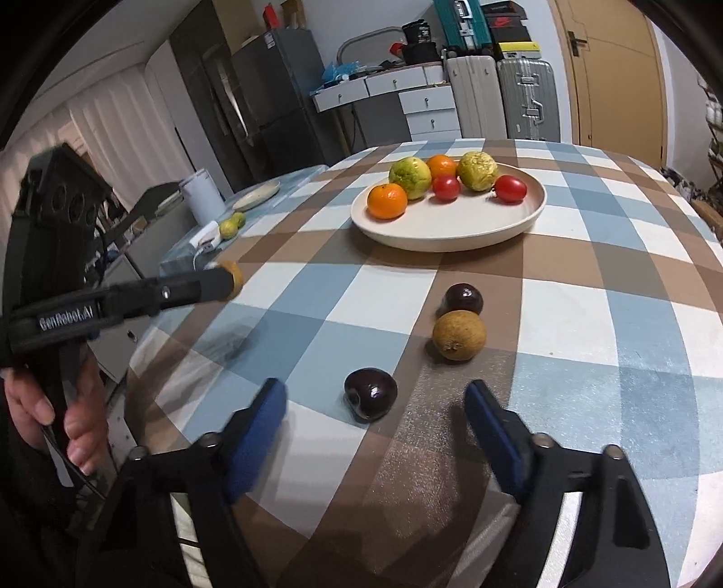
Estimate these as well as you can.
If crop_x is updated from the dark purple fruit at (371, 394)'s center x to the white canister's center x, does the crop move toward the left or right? Left.
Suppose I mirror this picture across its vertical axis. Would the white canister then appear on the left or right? Right.
